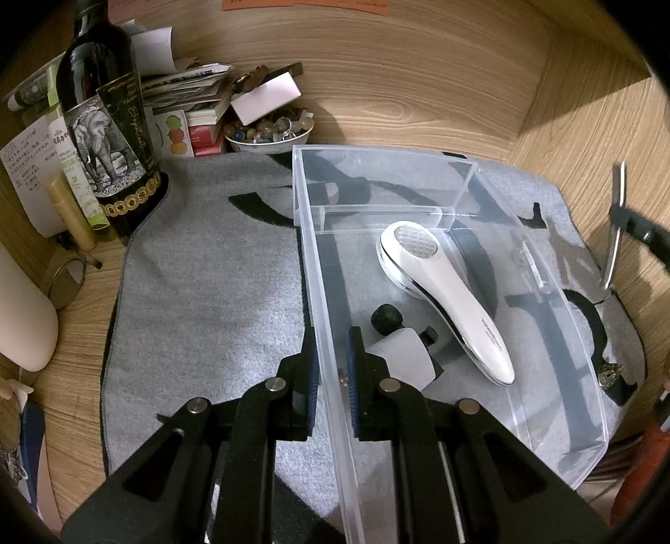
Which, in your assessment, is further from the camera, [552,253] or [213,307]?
[552,253]

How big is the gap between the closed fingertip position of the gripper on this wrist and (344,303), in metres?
0.06

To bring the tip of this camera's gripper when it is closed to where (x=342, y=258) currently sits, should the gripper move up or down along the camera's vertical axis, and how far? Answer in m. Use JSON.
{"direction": "up", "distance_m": 0.045}

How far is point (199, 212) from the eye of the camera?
0.21 m

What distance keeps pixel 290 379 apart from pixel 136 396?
5.14 inches

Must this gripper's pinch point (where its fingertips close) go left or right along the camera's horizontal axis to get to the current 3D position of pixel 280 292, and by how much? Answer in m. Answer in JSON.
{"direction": "left", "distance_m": 0.038}

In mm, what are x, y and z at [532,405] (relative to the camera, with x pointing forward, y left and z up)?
(139, -159, -108)

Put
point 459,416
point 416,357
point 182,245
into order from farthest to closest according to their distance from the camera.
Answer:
point 182,245 → point 416,357 → point 459,416

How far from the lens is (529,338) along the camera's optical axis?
16.7cm

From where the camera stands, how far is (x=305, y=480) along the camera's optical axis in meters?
0.11

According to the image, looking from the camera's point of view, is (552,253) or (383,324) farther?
(552,253)

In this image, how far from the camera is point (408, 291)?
0.633 ft

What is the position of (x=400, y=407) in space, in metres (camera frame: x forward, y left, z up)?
(0.066, -0.019, -0.040)

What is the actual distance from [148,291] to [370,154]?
0.21m

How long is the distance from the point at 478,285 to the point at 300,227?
0.17 meters

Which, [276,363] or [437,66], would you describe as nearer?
[276,363]

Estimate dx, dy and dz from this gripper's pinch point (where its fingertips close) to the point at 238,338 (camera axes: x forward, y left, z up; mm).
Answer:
(27, 62, -9)

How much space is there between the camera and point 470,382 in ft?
0.51

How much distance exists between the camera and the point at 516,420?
0.455 ft

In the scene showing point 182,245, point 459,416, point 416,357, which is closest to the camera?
point 459,416

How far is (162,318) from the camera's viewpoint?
154 mm

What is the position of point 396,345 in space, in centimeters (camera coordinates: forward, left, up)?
(13.4, -3.4, -4.1)

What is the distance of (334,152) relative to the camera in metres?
0.19

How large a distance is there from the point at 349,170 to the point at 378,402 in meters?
0.18

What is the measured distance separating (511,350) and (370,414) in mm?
169

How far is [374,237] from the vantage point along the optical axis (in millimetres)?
216

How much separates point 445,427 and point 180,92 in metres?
0.30
